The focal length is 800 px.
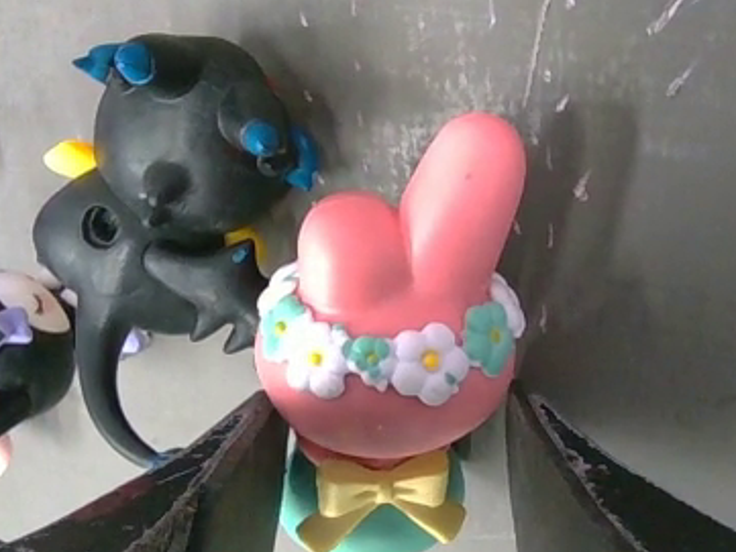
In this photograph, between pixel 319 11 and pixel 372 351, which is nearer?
pixel 372 351

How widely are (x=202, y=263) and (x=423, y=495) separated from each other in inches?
2.33

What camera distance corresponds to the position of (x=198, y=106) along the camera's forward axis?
138 mm

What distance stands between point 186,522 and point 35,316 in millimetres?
110

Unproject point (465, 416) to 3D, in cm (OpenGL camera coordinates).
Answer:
(1.5, -2.2, -12.4)

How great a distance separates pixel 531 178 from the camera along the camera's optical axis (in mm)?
136

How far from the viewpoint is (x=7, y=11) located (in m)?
0.207

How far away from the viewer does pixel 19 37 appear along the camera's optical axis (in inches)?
8.16

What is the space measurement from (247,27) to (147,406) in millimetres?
108

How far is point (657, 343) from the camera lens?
0.428ft

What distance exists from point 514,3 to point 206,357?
11.4 centimetres

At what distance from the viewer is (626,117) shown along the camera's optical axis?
0.124m

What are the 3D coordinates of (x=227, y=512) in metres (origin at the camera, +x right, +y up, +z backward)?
(-0.018, -0.030, -0.102)

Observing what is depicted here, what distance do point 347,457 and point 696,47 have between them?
0.084 meters

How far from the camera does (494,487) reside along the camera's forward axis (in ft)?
0.519

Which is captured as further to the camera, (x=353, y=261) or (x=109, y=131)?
(x=109, y=131)

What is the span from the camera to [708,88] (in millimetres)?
116

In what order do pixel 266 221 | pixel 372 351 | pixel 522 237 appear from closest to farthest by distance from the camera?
pixel 372 351 → pixel 522 237 → pixel 266 221

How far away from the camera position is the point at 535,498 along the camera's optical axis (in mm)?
115

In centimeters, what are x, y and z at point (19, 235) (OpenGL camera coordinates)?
(-9.8, 1.1, -23.2)

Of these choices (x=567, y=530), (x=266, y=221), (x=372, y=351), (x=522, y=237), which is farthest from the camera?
(x=266, y=221)

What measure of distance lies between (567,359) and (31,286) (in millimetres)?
122

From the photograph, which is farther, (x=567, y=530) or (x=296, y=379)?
(x=296, y=379)
